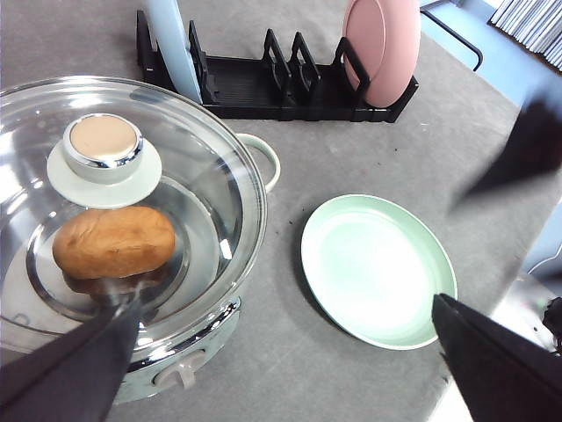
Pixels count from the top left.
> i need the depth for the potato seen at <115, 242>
The potato seen at <115, 242> has a depth from the camera of 321 mm.
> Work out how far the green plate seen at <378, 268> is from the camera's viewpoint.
Seen from the camera, the green plate seen at <378, 268> lies at a depth of 508 mm.
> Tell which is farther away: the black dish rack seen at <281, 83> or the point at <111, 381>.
Of the black dish rack seen at <281, 83> and the point at <111, 381>, the one sitting further away is the black dish rack seen at <281, 83>.
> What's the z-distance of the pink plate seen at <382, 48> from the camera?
The range from the camera to the pink plate seen at <382, 48> is 557 mm.
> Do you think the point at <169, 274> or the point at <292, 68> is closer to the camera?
From the camera's viewpoint, the closer of the point at <169, 274> and the point at <292, 68> is the point at <169, 274>.
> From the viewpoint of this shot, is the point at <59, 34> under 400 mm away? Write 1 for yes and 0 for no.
0
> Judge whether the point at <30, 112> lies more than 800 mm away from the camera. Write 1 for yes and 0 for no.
0
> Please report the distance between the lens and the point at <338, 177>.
The point at <338, 177> sits 583 mm from the camera.
